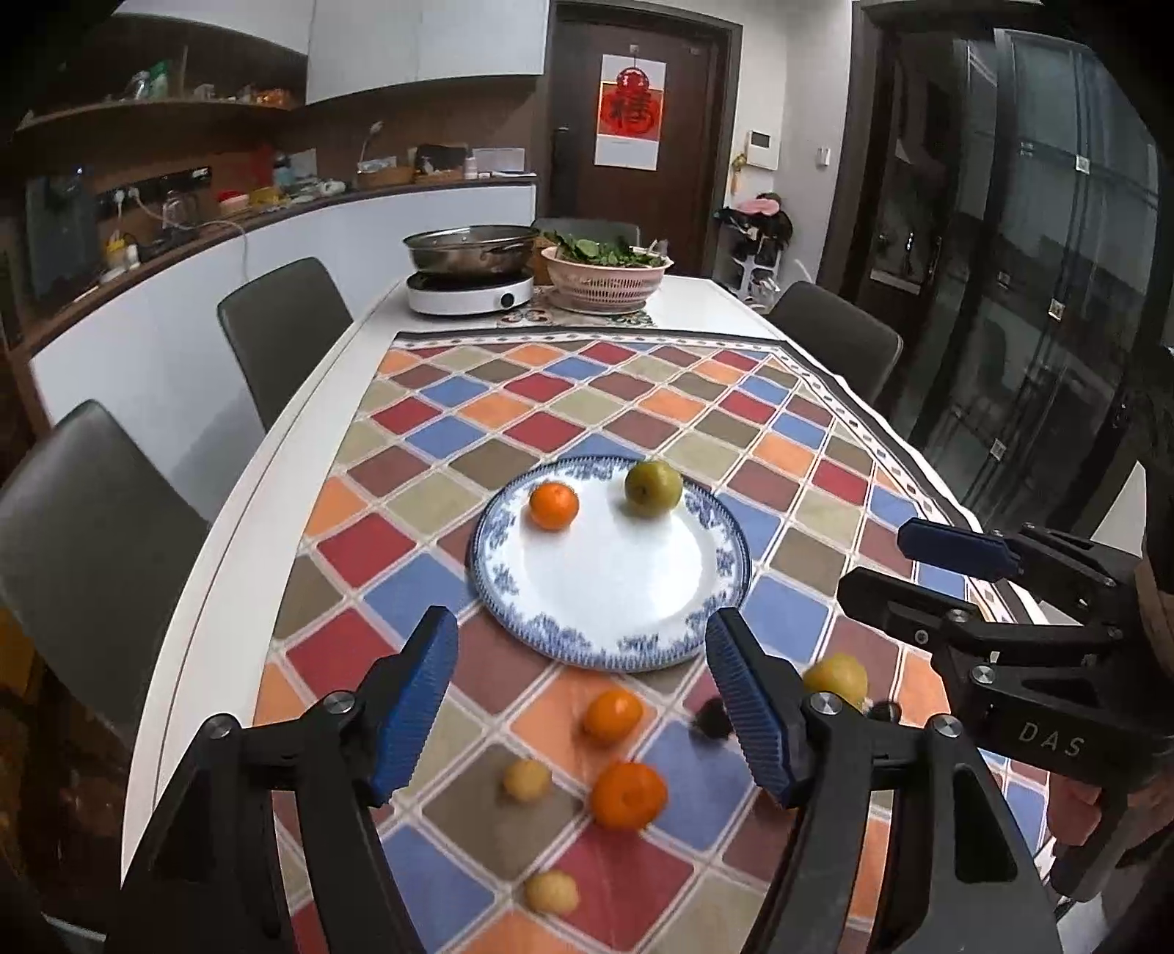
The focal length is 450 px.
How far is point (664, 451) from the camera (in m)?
0.471
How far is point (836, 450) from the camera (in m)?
0.509
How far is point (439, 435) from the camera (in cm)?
47.2
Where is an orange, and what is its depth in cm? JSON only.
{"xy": [629, 793], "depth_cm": 19.1}
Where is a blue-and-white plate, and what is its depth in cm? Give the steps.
Location: (621, 591)
Endpoints: (478, 522), (737, 606)
Apparent span = sqrt((737 - 478)^2 + (606 - 522)^2) = 272 px
Real span: about 21.0 cm
Distance from the camera = focal length * real span / apparent span = 450 * 21.0 / 272 = 34.7 cm
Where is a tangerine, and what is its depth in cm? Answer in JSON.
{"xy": [613, 713], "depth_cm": 23.3}
